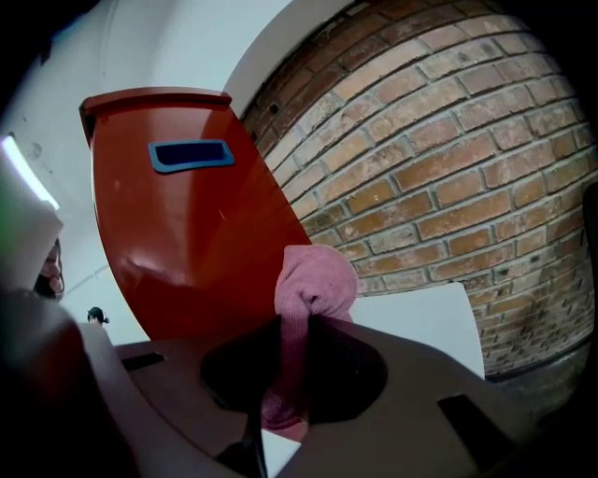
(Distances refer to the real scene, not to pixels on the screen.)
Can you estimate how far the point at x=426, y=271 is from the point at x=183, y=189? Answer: around 18.1 inches
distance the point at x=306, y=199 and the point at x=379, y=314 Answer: around 15.2 inches
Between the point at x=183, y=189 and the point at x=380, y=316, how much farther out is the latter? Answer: around 9.5 inches
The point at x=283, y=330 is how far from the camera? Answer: around 3.7 inches
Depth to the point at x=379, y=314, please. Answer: around 13.2 inches
